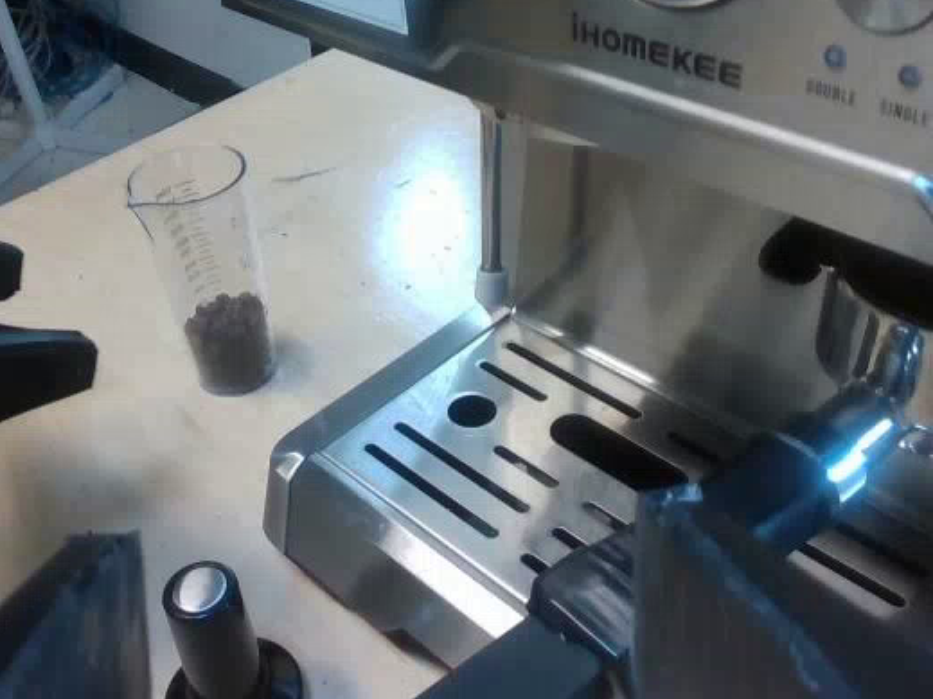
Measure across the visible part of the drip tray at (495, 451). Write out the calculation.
True size ≈ 14.2 cm
Edge pixels: (327, 587), (615, 363)
Size in pixels = √((615 - 327)² + (587 - 363)²) = 365 px
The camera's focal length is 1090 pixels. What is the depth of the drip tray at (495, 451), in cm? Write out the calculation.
Depth = focal length · true size / size in pixels = 1090 · 14.2 / 365 = 42.4 cm
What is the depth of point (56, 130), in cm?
230.4
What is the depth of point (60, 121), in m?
2.339
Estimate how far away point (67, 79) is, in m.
2.467
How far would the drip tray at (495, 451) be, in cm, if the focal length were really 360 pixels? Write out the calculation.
Depth = focal length · true size / size in pixels = 360 · 14.2 / 365 = 14.0 cm
